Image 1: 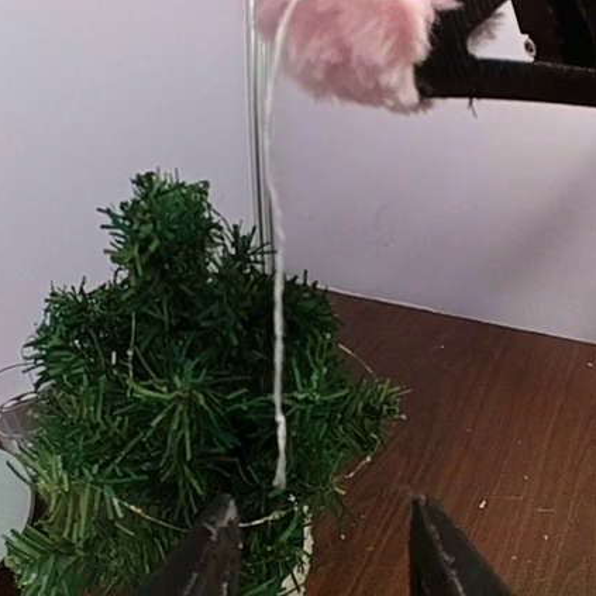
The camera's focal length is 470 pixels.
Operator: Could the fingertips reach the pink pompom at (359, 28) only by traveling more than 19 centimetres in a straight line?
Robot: No
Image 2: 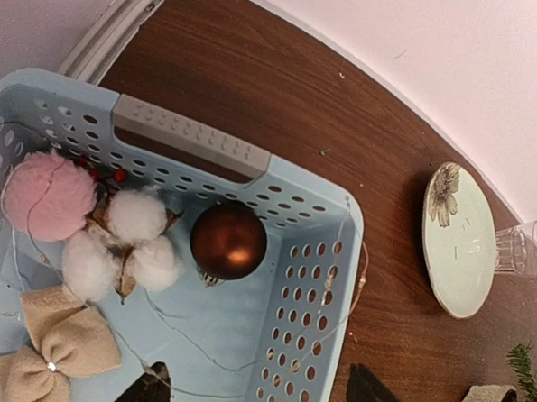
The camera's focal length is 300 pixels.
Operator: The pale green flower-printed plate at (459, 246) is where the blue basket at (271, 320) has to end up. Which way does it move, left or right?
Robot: right
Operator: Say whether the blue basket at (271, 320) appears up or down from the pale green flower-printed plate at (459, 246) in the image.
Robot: down
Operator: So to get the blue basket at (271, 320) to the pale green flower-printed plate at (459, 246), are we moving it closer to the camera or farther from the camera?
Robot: farther
